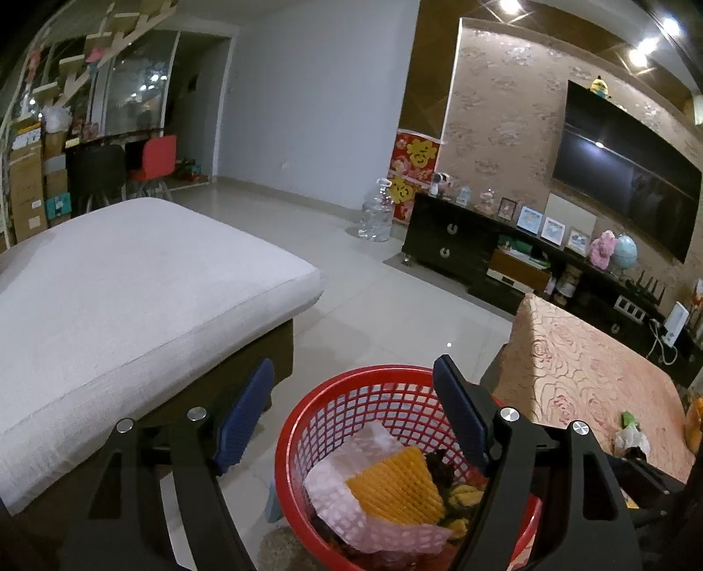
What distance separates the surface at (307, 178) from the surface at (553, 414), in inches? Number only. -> 96.5
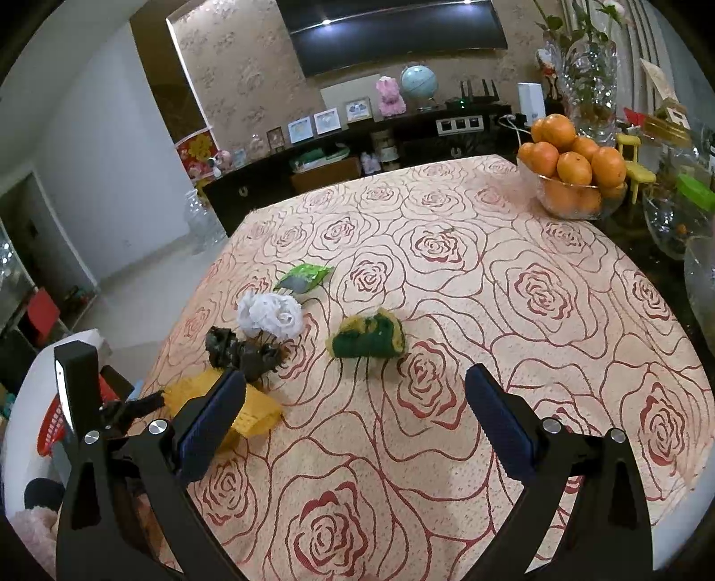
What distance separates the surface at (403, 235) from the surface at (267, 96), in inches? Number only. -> 65.2
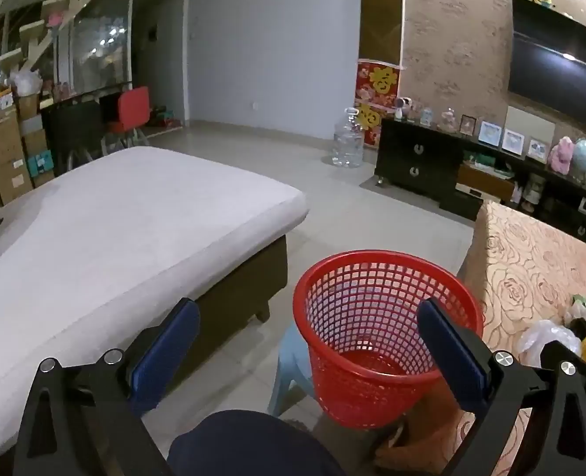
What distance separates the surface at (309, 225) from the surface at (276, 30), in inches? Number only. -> 76.4
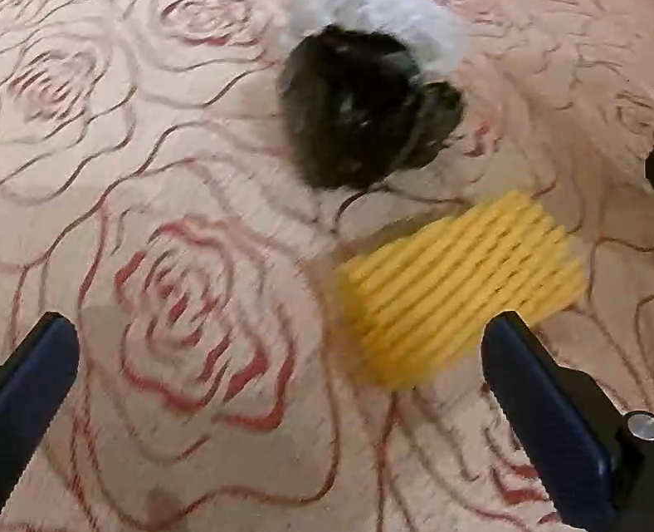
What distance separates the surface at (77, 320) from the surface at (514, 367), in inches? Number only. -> 5.2
